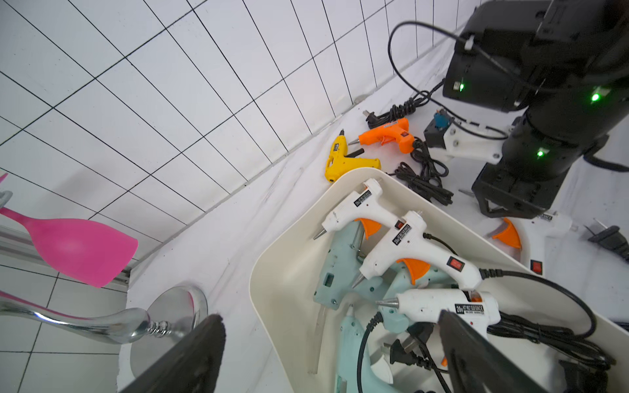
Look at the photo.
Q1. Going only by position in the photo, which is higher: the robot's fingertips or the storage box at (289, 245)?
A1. The storage box at (289, 245) is higher in the photo.

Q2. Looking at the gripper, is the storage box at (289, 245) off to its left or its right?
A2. Easy: left.

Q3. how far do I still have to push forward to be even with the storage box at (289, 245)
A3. The storage box at (289, 245) is 8.4 inches ahead.

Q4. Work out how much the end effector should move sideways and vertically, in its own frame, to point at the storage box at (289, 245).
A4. Move the gripper 2.1 inches to the left and 5.1 inches down.

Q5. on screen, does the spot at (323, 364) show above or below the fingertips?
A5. The spot at (323, 364) appears below the fingertips in the photo.

